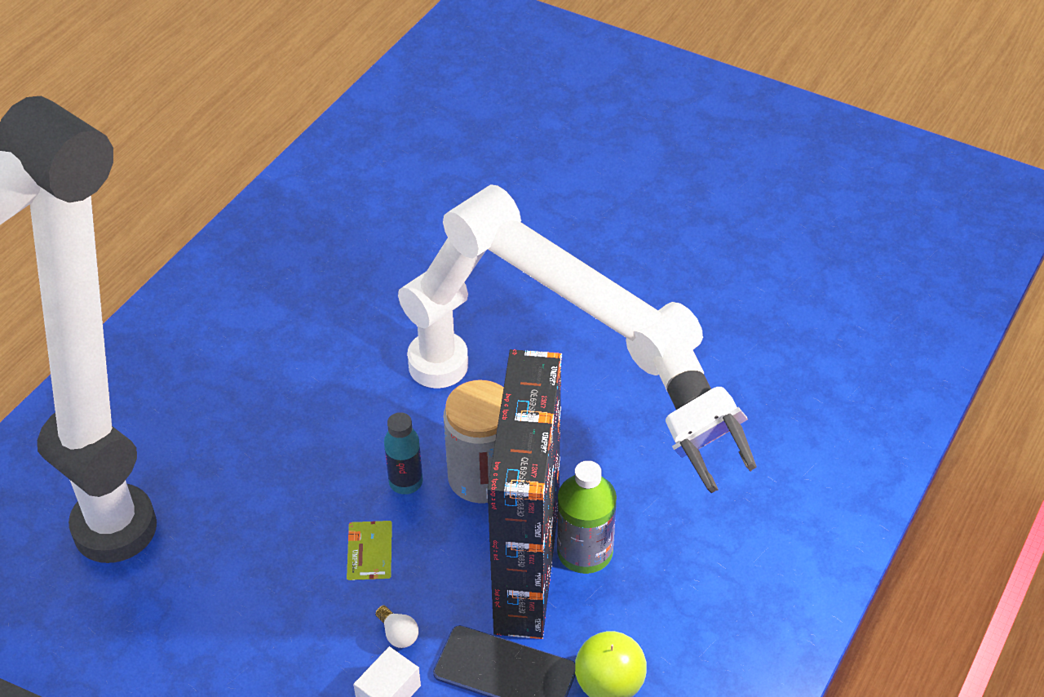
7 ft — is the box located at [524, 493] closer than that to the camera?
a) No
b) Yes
b
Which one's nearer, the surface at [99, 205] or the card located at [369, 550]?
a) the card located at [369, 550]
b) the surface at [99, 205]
a
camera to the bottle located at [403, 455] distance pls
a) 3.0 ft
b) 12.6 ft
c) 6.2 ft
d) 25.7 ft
c
